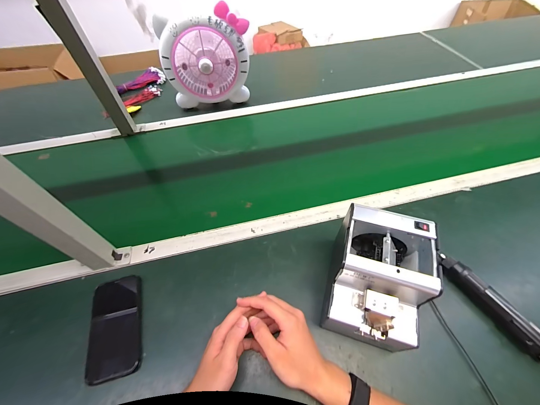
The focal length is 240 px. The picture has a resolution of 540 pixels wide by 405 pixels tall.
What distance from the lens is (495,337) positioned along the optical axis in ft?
1.325

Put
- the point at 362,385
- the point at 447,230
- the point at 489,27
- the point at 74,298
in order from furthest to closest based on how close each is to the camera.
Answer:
the point at 489,27, the point at 447,230, the point at 74,298, the point at 362,385

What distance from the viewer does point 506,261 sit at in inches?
19.47

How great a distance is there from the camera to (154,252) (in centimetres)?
51.3

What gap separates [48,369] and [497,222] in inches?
35.82

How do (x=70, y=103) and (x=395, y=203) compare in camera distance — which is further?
(x=70, y=103)

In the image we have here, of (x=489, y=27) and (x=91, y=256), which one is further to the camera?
(x=489, y=27)

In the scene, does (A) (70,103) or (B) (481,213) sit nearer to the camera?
(B) (481,213)

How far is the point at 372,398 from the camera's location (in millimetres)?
317

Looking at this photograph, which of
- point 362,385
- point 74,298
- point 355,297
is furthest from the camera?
point 74,298

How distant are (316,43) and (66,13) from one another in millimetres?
2225

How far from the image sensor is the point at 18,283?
0.501 m

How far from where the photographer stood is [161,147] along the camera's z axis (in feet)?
2.795

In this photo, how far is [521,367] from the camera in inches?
14.94

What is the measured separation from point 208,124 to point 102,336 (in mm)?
705

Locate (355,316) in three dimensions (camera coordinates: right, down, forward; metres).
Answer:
(0.127, 0.169, 0.359)

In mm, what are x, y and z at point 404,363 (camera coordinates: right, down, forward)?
(211, 254, 380)

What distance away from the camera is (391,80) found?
94.6 centimetres

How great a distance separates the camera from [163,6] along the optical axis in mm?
1774

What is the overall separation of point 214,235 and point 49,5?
563 millimetres

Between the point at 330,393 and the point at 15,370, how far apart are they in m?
0.513

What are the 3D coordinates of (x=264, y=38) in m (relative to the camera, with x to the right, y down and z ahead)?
(-0.042, -1.187, 1.750)

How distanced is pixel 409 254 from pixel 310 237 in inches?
7.47
